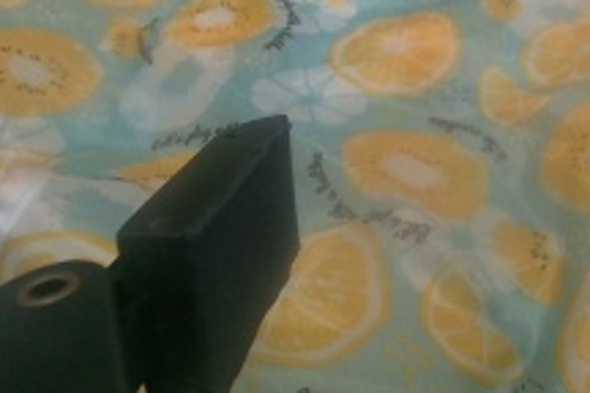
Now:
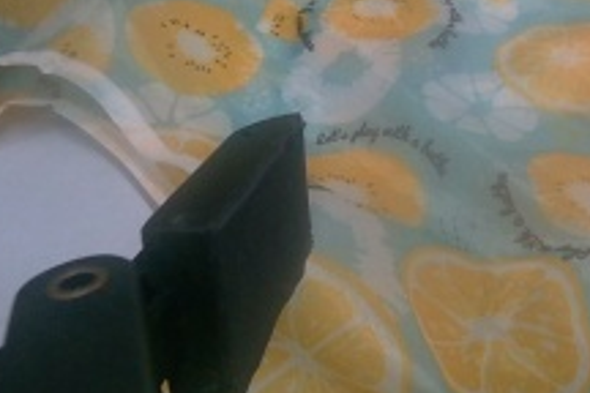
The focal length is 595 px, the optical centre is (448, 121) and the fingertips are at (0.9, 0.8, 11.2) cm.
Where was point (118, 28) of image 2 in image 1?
out of view
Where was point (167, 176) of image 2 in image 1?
out of view
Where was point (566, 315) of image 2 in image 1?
[361, 270]
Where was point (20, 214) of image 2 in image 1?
out of view
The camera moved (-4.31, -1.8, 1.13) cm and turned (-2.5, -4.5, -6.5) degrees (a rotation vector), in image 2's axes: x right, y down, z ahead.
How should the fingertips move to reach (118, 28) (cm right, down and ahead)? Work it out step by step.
In image 1: out of view, so can't triangulate
Estimated depth ~ 21.3 cm
Right of the camera = (x - centre x) * depth / focal length = (118 - 448) * 21.3 / 595 = -11.8 cm
Down from the camera = (y - centre y) * depth / focal length = (28 - 121) * 21.3 / 595 = -3.3 cm
From the fingertips = (right, down, depth) - fingertips = (-11.8, -3.3, 21.3) - (0.9, 0.8, 11.2) = (-12.7, -4.1, 10.1) cm
Between the fingers? no
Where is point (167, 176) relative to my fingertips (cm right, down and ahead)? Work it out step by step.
In image 1: out of view, so can't triangulate
Estimated depth ~ 18.4 cm
Right of the camera = (x - centre x) * depth / focal length = (167 - 448) * 18.4 / 595 = -8.7 cm
Down from the camera = (y - centre y) * depth / focal length = (176 - 121) * 18.4 / 595 = 1.7 cm
From the fingertips = (right, down, depth) - fingertips = (-8.7, 1.7, 18.4) - (0.9, 0.8, 11.2) = (-9.6, 0.9, 7.2) cm
Between the fingers? no
